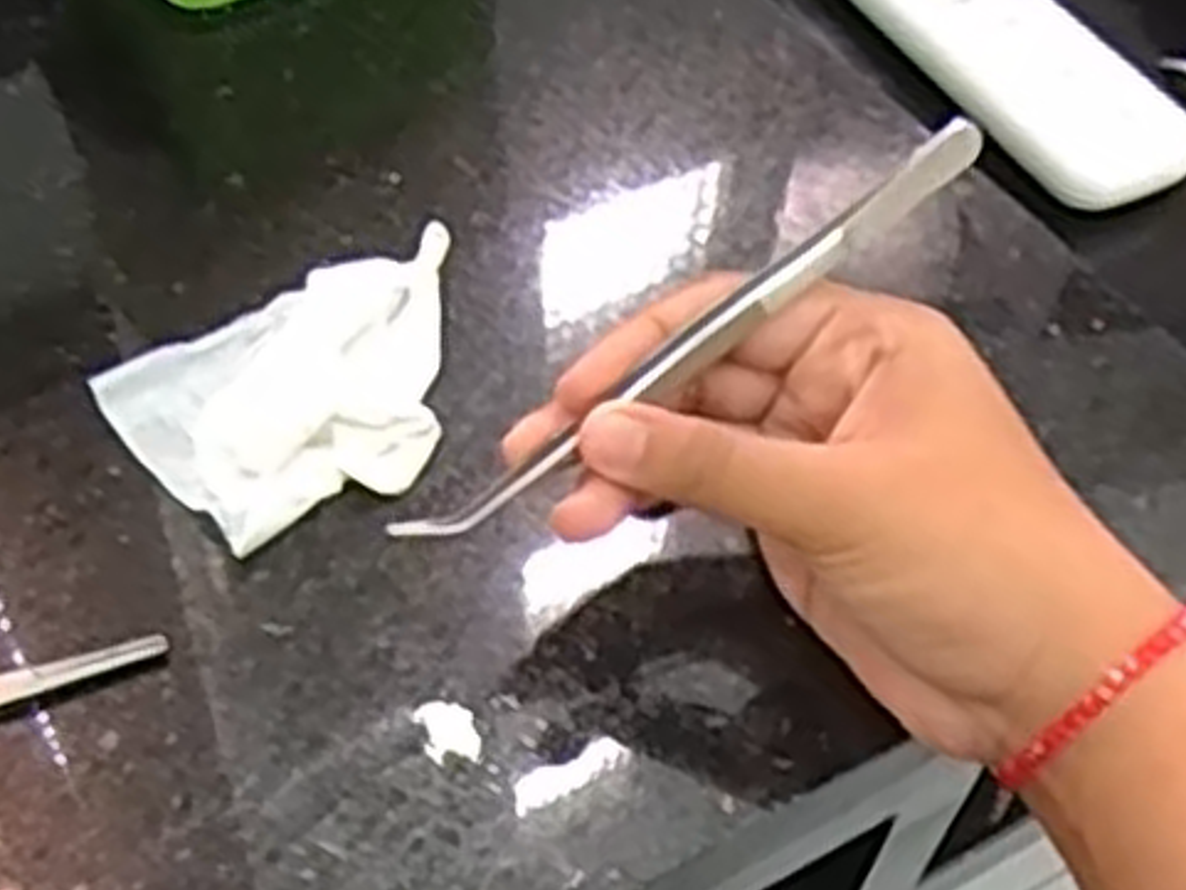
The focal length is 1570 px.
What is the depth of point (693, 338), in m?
0.322
